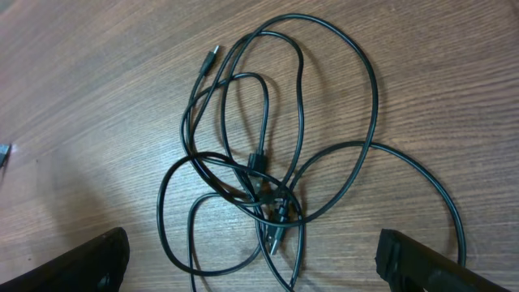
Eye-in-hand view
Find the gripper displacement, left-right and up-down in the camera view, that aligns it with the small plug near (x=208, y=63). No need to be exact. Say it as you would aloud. left by four centimetres, up by four centimetres
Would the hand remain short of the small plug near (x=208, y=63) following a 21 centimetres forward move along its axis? no
